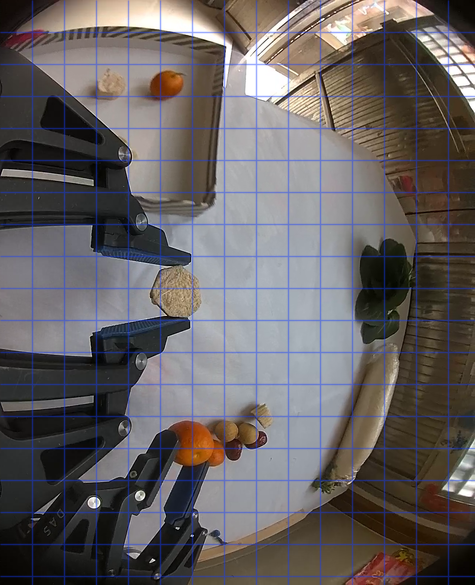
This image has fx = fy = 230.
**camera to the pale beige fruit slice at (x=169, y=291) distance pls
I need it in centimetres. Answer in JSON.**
{"answer_cm": 10.9}

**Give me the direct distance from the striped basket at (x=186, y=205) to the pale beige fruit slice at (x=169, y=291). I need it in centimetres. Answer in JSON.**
{"answer_cm": 7.2}

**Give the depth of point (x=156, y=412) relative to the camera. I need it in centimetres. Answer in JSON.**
{"answer_cm": 17.5}

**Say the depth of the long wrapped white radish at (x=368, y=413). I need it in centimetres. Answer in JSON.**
{"answer_cm": 29.9}

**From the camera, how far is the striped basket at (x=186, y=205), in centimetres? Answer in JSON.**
{"answer_cm": 14.8}

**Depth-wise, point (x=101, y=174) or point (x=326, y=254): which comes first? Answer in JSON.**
{"answer": "point (x=101, y=174)"}

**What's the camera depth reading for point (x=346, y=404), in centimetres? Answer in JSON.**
{"answer_cm": 32.2}

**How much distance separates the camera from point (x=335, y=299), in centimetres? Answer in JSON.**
{"answer_cm": 28.0}

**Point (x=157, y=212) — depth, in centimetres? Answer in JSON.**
{"answer_cm": 16.5}

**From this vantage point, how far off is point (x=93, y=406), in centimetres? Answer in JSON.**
{"answer_cm": 6.4}

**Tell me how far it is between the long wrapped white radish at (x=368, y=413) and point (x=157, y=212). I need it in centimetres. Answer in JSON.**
{"answer_cm": 42.5}

